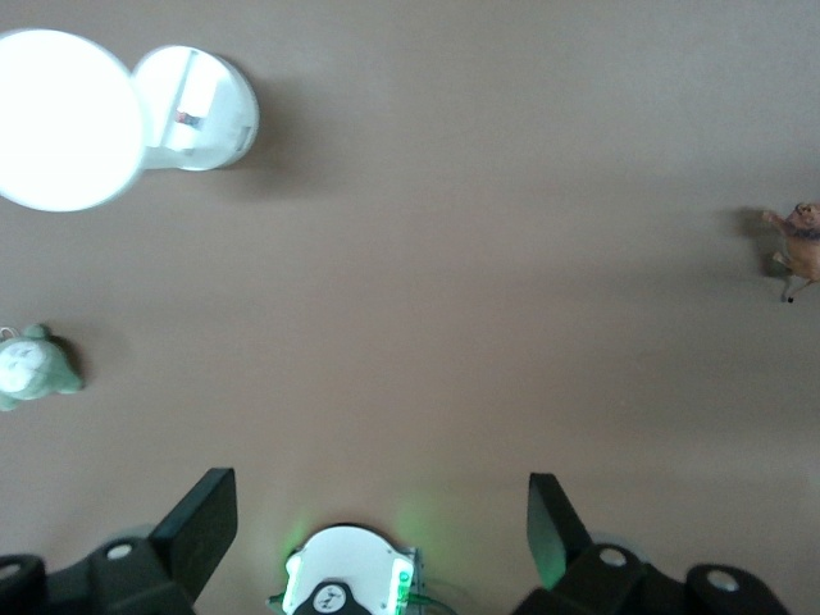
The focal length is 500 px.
Query: Distance the end effector must still advance to draw even with the lamp at 86,124 in mm? Answer in JSON.
Result: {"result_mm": 177}
Query: Operator check: the lamp at 86,124 left or right of TCP? Answer in JSON.
Result: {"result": "left"}
